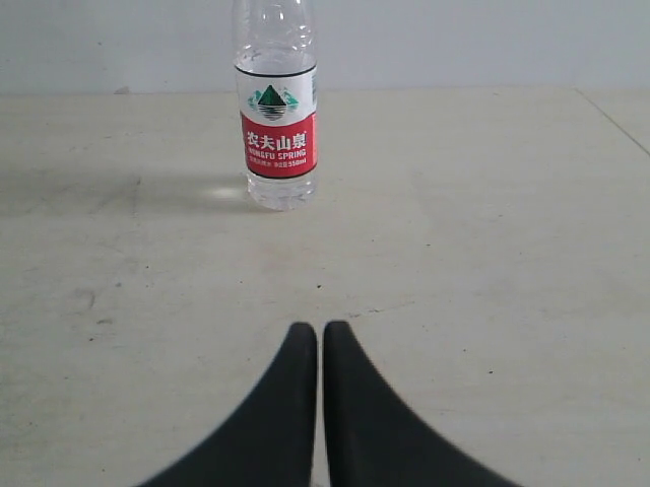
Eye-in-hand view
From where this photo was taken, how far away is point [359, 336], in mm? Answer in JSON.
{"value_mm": 335}
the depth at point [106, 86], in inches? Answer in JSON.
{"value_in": 25.4}
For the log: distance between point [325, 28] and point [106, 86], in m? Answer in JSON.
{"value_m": 0.289}
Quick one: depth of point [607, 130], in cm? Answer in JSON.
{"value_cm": 56.9}
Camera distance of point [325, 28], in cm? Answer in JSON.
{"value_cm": 61.2}
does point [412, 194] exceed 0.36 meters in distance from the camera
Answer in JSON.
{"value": true}
